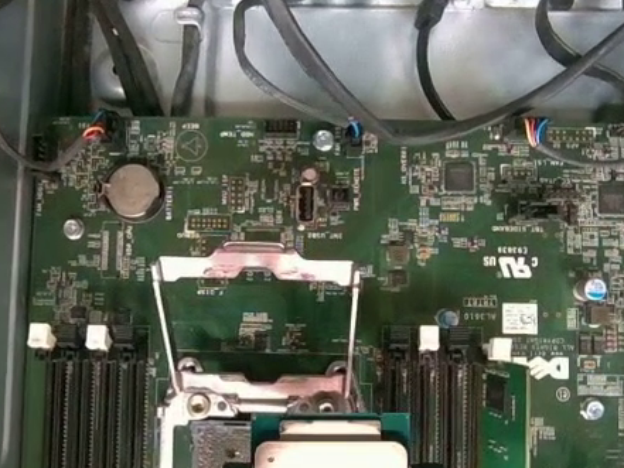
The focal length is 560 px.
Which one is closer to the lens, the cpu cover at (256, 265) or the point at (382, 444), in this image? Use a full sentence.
Looking at the cpu cover at (256, 265) and the point at (382, 444), the camera sits closer to the point at (382, 444).
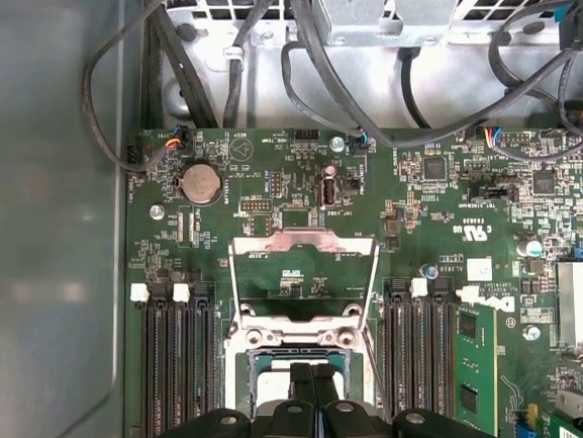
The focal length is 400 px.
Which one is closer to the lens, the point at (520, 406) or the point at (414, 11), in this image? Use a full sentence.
Looking at the point at (520, 406) and the point at (414, 11), the camera sits closer to the point at (414, 11).
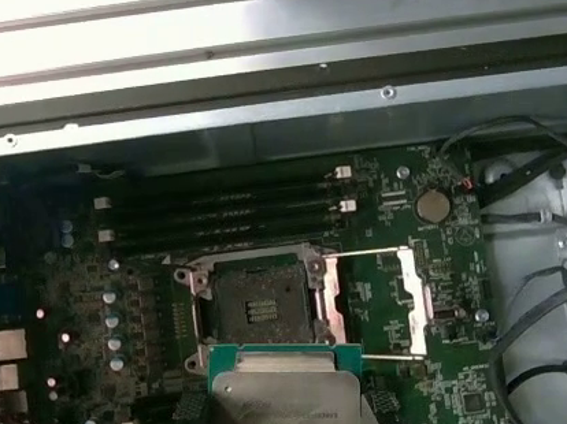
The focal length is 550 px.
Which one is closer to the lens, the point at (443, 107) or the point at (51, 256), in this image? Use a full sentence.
Looking at the point at (443, 107) and the point at (51, 256), the camera sits closer to the point at (443, 107).
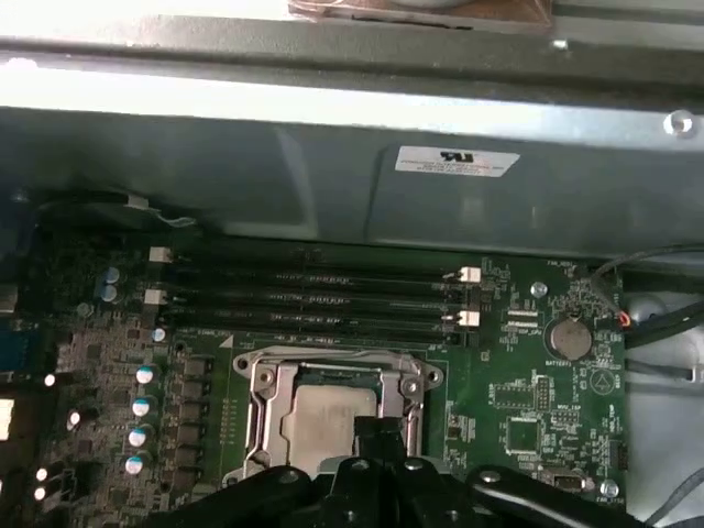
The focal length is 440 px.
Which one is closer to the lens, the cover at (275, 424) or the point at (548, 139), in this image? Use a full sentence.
Looking at the cover at (275, 424) and the point at (548, 139), the camera sits closer to the point at (548, 139).
